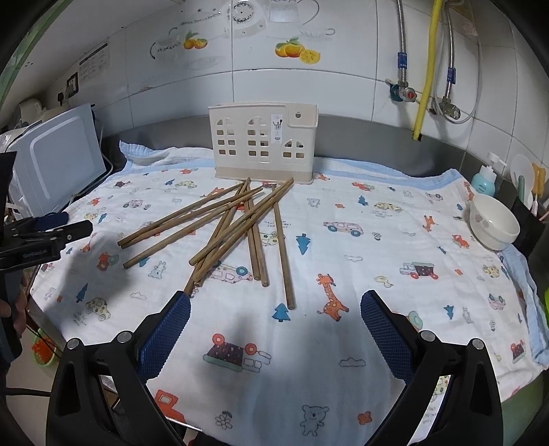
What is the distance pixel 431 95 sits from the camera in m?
0.32

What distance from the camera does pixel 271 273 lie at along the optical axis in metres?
0.22

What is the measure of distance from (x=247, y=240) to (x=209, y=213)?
0.289 ft

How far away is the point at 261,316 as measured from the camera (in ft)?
0.60

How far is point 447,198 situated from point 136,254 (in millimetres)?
595

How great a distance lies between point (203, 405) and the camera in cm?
11.5

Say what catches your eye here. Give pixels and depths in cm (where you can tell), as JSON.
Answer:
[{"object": "soap bottle", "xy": [484, 178]}, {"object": "patterned cloth", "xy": [377, 247], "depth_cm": 24.9}, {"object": "white bowl", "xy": [494, 223]}, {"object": "white appliance", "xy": [58, 158]}, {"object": "cream utensil holder", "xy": [262, 144], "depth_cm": 34.0}]

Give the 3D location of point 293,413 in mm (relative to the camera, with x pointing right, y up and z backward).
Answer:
(15, -133, -114)

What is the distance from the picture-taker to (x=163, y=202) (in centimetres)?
33.5

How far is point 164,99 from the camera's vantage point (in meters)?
0.42

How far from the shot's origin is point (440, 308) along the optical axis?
0.17 m

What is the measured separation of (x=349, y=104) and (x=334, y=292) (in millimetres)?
423

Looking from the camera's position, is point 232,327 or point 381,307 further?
point 232,327

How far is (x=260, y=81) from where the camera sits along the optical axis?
1.278 ft

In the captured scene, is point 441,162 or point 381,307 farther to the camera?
point 441,162

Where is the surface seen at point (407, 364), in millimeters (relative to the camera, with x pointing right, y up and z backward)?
(50, -49, -56)

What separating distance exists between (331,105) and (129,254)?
0.49 metres

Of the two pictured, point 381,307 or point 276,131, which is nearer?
point 381,307
